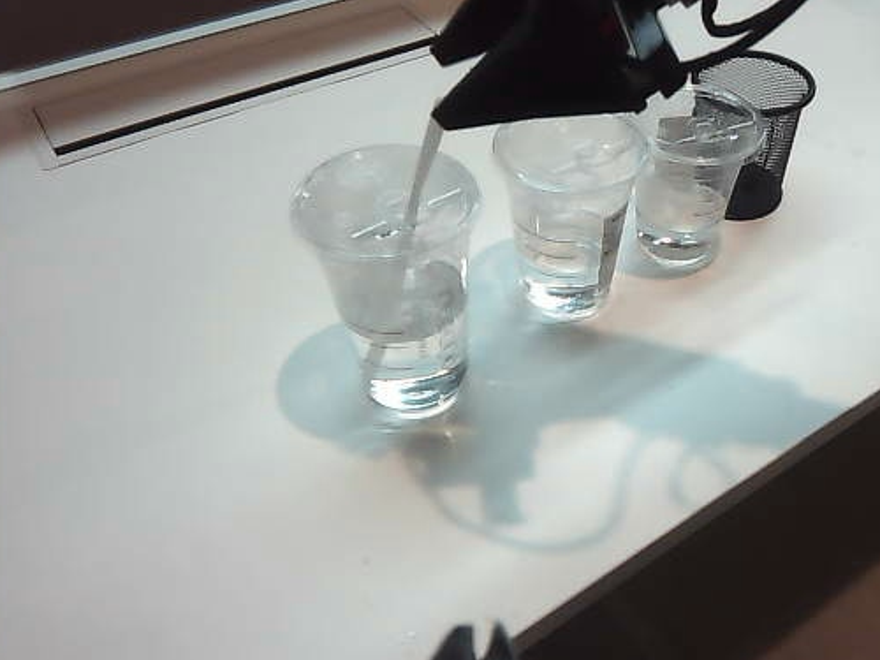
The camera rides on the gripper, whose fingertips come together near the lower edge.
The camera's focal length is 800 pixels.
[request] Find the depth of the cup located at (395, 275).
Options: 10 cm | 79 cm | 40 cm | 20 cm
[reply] 40 cm
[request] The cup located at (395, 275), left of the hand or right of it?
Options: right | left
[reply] left
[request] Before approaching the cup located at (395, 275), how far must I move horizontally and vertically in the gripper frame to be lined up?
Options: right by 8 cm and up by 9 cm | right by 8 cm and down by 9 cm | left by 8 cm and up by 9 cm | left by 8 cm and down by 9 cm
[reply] left by 8 cm and down by 9 cm
